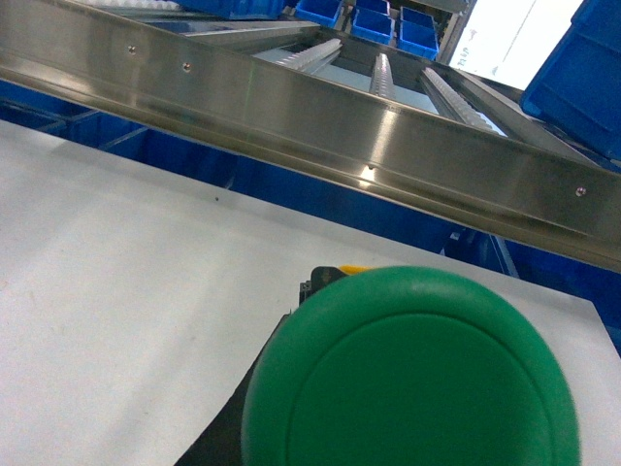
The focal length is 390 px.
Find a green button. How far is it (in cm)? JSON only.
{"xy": [412, 380], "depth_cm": 6.2}
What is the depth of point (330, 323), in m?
0.065
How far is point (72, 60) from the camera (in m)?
0.396
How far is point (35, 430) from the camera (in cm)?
25.8
